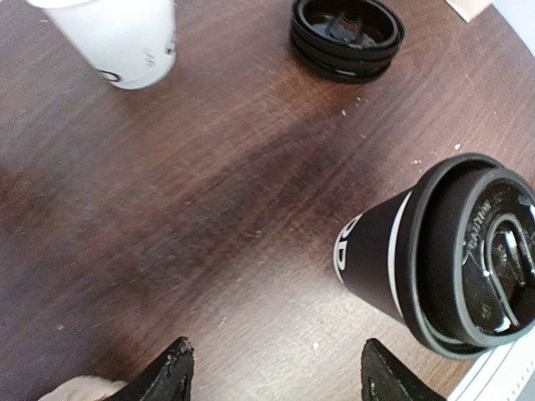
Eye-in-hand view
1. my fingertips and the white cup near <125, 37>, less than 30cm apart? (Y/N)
Y.
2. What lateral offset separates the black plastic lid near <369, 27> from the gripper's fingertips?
Right by 77mm.
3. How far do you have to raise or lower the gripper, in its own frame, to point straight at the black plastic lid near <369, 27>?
Up by 147mm.
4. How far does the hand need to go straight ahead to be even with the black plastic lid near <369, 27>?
180mm.
